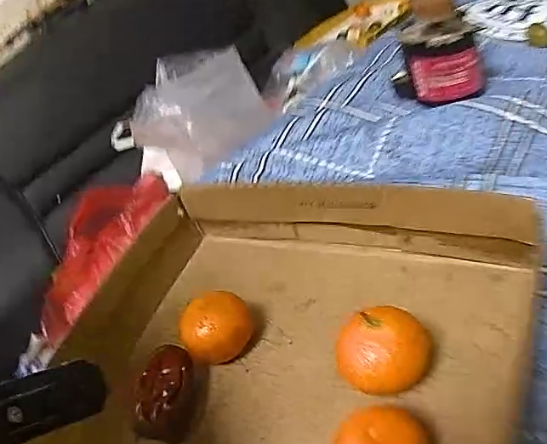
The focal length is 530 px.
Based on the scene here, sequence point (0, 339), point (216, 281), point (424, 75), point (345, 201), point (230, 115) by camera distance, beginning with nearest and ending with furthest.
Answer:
1. point (345, 201)
2. point (216, 281)
3. point (424, 75)
4. point (230, 115)
5. point (0, 339)

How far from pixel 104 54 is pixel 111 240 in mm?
525

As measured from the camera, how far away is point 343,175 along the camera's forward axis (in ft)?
1.060

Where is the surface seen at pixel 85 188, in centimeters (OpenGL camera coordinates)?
(-37.1, 7.7, -98.4)

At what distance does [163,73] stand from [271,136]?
0.523 metres

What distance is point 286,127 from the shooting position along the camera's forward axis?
1.279ft

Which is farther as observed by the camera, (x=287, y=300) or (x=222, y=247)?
(x=222, y=247)

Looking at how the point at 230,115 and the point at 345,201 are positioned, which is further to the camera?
the point at 230,115

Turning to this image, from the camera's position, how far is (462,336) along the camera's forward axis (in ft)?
0.673

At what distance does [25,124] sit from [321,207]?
2.904 ft

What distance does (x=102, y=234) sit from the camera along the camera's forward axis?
67.3cm

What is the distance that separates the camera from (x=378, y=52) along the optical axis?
1.527 feet

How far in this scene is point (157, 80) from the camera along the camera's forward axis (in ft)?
2.753

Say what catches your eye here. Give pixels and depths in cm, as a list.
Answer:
- dark jar (442, 65): 34.4 cm
- dark red date (163, 394): 21.0 cm
- shallow cardboard box (361, 218): 25.4 cm

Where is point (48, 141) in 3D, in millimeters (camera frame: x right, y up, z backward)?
(-447, 173, -964)

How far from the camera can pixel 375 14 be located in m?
1.163

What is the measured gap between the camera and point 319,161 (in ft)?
1.108

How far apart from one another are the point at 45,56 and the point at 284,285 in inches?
37.51
